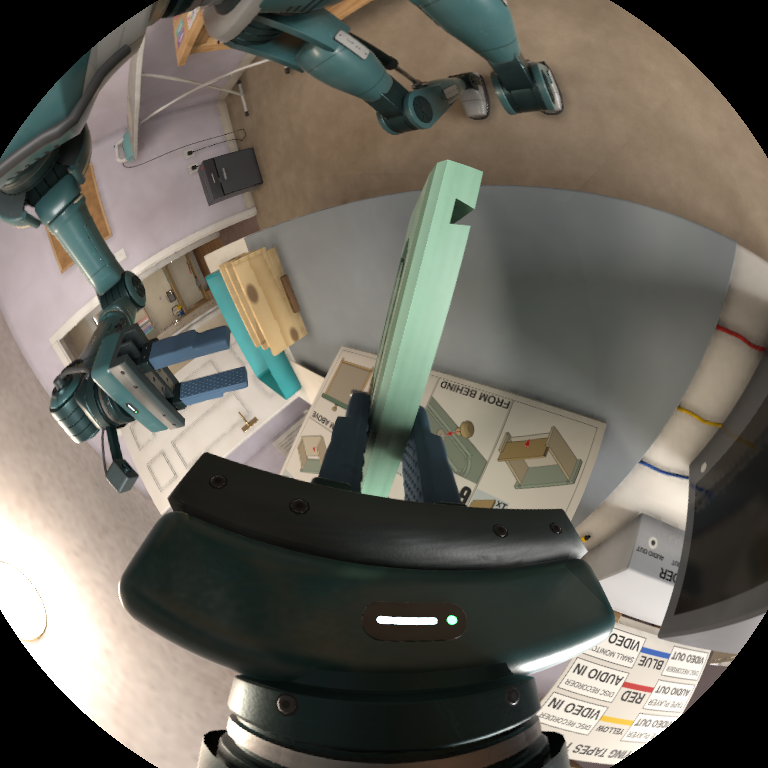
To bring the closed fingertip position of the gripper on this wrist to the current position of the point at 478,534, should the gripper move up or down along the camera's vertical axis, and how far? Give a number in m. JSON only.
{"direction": "down", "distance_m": 0.020}

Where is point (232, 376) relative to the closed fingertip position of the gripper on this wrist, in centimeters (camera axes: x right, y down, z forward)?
(-14.8, -2.4, 8.0)

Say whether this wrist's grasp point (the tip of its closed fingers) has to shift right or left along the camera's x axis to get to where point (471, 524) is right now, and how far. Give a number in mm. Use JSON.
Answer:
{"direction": "right", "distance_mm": 21}

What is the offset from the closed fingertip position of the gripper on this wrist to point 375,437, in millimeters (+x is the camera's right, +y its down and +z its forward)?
(-5, 8, -27)

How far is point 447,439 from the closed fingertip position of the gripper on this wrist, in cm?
17.3

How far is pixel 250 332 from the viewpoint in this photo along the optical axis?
0.560 m

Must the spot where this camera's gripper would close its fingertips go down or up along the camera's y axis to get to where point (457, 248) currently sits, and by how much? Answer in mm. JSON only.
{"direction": "up", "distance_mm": 69}

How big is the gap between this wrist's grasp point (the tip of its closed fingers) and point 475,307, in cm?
16.4

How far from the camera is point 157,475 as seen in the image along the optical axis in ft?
4.492

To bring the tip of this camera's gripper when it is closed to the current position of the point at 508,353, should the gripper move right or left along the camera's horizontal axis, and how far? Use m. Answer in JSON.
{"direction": "right", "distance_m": 0.128}

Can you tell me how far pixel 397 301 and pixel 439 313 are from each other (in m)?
0.018

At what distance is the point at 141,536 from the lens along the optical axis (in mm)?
1214

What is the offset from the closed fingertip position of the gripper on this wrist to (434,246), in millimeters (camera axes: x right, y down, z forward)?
(18, -69, -60)

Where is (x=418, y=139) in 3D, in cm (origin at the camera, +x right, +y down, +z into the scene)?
(13.9, -98.8, 76.1)

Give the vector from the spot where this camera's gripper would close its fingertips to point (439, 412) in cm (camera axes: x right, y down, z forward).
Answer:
(6.6, 1.8, 16.9)

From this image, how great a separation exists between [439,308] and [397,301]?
18 millimetres

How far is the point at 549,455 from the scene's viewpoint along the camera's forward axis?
0.229 m

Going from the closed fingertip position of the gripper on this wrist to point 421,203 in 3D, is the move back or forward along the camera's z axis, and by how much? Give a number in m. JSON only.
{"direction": "back", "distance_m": 0.058}

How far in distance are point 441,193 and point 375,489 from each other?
0.144 metres

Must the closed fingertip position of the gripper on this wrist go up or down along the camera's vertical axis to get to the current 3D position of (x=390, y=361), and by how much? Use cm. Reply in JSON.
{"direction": "up", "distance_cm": 2.6}
